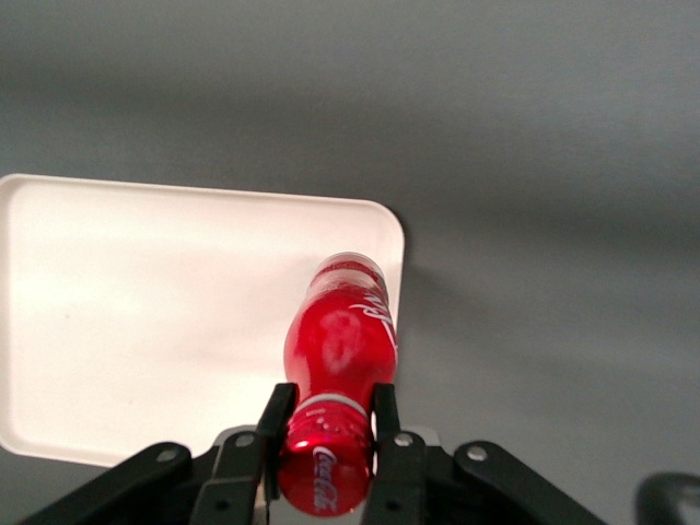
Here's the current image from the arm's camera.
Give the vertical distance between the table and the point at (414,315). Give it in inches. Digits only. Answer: 0.0
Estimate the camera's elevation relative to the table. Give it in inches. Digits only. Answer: 14.1
